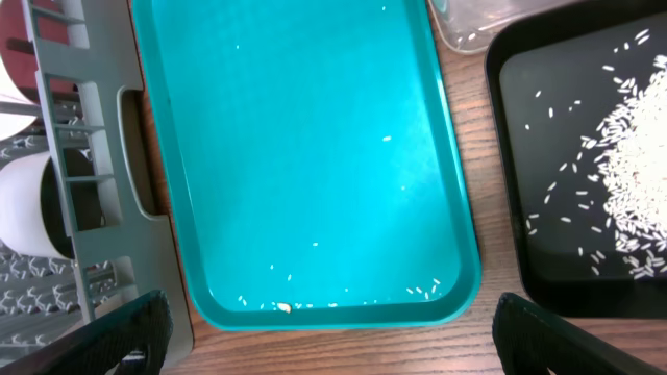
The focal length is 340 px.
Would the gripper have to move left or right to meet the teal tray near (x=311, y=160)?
Confirmed: left.
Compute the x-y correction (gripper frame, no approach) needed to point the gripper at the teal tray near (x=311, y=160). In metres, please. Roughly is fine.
It's 0.02 m to the left and 0.04 m down in the gripper's frame.
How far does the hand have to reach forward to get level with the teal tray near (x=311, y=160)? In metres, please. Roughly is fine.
Approximately 0.22 m.
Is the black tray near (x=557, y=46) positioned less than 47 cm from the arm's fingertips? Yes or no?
Yes
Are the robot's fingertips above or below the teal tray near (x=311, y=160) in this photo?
The robot's fingertips appear below the teal tray near (x=311, y=160) in the photo.
